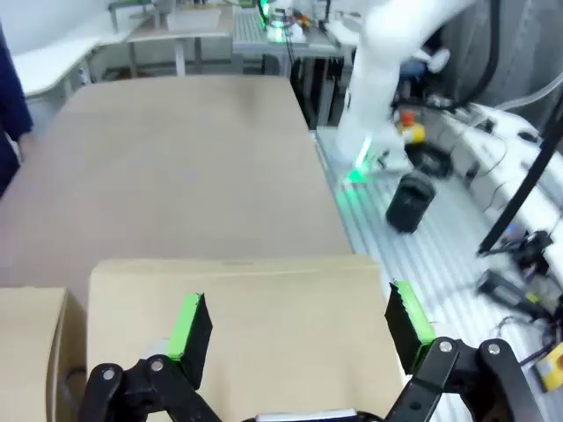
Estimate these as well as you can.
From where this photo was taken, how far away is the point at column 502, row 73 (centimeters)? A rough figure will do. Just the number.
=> 224
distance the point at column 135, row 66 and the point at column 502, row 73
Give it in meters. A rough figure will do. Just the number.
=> 3.21
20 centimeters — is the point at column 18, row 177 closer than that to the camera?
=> nope
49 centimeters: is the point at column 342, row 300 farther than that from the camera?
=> nope
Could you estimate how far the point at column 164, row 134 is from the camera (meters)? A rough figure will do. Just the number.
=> 0.58
